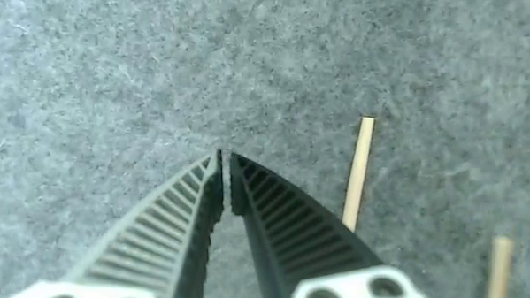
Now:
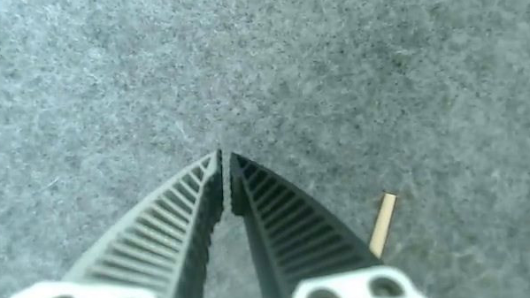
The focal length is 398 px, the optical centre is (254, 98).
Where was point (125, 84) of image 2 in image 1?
[52, 31]
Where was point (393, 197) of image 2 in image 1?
[371, 120]
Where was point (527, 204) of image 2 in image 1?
[526, 111]
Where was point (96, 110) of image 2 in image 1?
[26, 63]
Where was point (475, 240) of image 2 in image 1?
[468, 155]
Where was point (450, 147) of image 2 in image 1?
[433, 58]
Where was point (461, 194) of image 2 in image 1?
[449, 109]
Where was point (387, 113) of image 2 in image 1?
[356, 29]
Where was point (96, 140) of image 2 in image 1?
[33, 96]
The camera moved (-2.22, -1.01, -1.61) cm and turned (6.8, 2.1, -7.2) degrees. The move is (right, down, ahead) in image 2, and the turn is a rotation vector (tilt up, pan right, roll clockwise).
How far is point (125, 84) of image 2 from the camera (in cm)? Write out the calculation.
Match in image 1: (52, 31)
Lens distortion: small
Without the rotation = (52, 31) rotated by (-6.8, -2.1, 7.2) degrees = (44, 52)
Parallax in x = 44 - 125 = -81 px
Pixels from centre = 44 - 254 = -210 px
Depth = (focal length × move right - pixels from centre × move ahead) / parallax = (398 × (-2.22) - (-210) × (-1.61)) / (-81) = (-883.56 - 338.1) / (-81) = -1221.66 / (-81) = 15.1 cm
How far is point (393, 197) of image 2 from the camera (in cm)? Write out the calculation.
Match in image 1: (371, 120)
Lens distortion: small
Without the rotation = (371, 120) rotated by (-6.8, -2.1, 7.2) degrees = (350, 181)
Parallax in x = 350 - 393 = -43 px
Pixels from centre = 350 - 254 = 96 px
Depth = (focal length × move right - pixels from centre × move ahead) / parallax = (398 × (-2.22) - 96 × (-1.61)) / (-43) = (-883.56 - (-154.56)) / (-43) = -729 / (-43) = 17.0 cm
